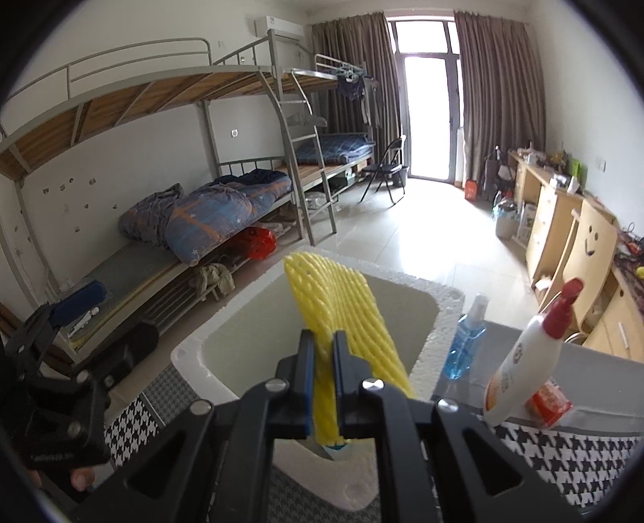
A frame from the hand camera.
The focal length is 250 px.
Question: Which of these is closer to the viewer: the white pump bottle seen at x=523, y=362 or the blue spray bottle seen at x=465, y=342?
Answer: the white pump bottle

Question: Along the optical axis, what's the offset from the surface at x=519, y=317 to the surface at x=211, y=89?
Answer: around 30 centimeters

Question: Is the surface at x=471, y=346 or is the surface at x=441, y=165 the farther one from the camera?
Answer: the surface at x=441, y=165

Question: what depth is the surface at x=445, y=216 at
Answer: around 227 centimeters

Question: How far is the surface at x=251, y=107 from me, looking through this camera?
Answer: around 230 centimeters

Question: From the camera, how far is the surface at x=203, y=310?
Answer: around 149 centimeters

Question: how far is the white pump bottle seen at x=523, y=362 from the surface at x=441, y=165 in real life
Answer: around 363 centimeters

Question: Let me check the distance from the surface at x=203, y=310 to the blue spray bottle seen at x=465, y=342.
Answer: around 158 centimeters

